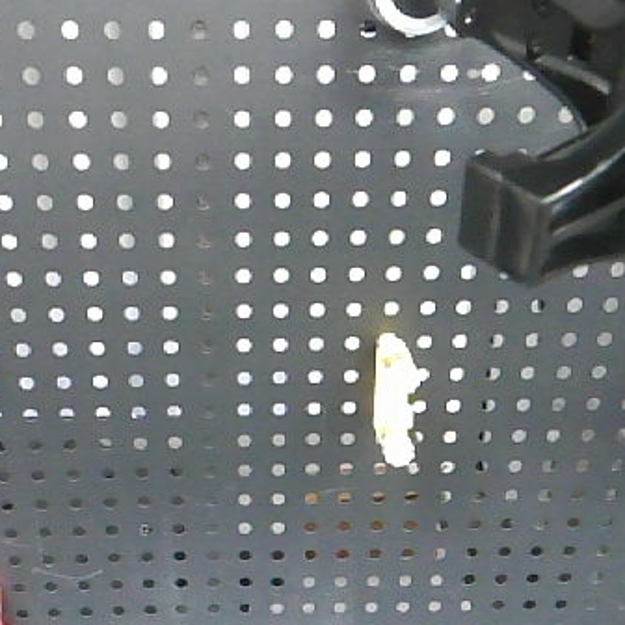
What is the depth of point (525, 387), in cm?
41.1
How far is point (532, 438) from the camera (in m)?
0.423
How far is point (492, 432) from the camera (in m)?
0.418
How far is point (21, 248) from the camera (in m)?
0.373
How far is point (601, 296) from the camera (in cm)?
39.6
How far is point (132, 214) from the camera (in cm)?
36.9
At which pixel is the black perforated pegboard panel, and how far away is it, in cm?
(88, 412), 40.8 cm
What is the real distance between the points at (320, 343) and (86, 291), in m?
0.102
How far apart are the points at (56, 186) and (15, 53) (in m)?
0.050
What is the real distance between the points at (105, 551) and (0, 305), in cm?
12.9
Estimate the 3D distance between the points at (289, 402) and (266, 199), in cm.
9.2
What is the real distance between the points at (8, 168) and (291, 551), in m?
0.216
